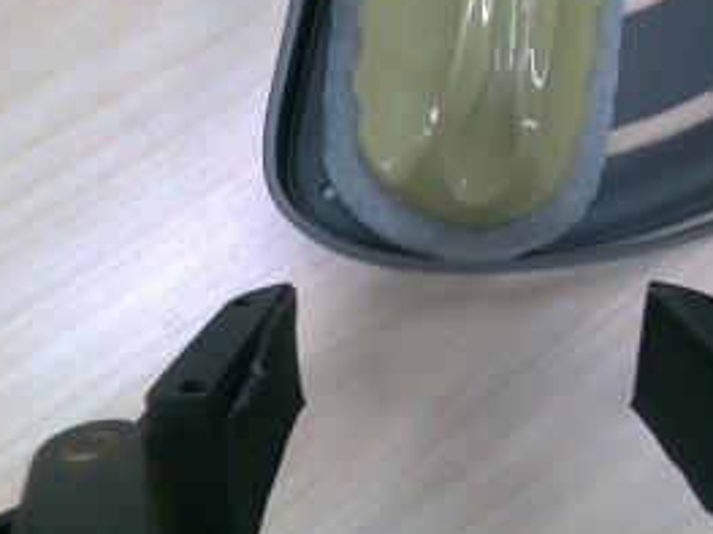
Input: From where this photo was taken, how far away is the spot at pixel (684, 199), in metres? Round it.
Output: 0.18
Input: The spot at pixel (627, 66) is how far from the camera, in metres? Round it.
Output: 0.18
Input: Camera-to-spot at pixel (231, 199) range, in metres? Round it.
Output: 0.18
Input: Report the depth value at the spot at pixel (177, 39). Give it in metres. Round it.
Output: 0.18
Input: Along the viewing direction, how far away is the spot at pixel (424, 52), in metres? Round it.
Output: 0.13
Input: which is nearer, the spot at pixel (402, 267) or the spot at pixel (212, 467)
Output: spot at pixel (212, 467)
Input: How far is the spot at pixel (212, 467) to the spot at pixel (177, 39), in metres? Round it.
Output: 0.15
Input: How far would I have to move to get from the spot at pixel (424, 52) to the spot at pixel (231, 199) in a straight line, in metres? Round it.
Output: 0.08
